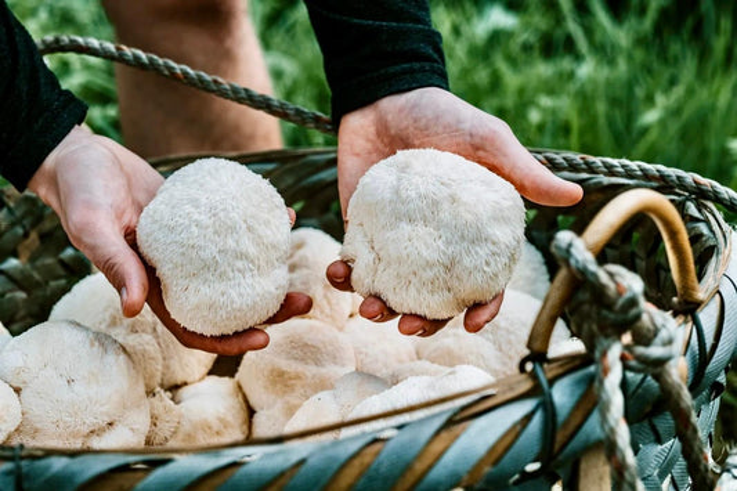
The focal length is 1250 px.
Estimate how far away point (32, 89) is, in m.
0.96
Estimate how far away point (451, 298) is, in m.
0.83
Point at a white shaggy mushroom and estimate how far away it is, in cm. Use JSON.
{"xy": [432, 233], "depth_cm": 82.7}
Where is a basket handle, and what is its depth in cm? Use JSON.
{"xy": [598, 244], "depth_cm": 67.9}
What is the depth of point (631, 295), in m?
0.65
